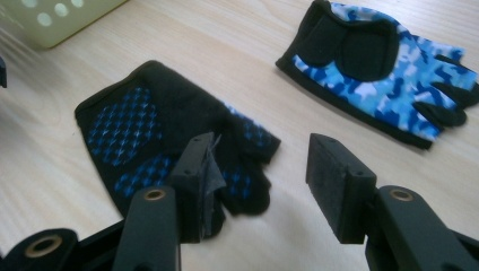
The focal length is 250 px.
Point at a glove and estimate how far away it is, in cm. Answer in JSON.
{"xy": [372, 68], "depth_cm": 16.2}
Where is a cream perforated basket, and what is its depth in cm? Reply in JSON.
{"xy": [49, 19], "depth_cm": 19.4}
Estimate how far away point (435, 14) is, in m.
0.203
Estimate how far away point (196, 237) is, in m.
0.073
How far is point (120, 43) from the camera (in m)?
0.208
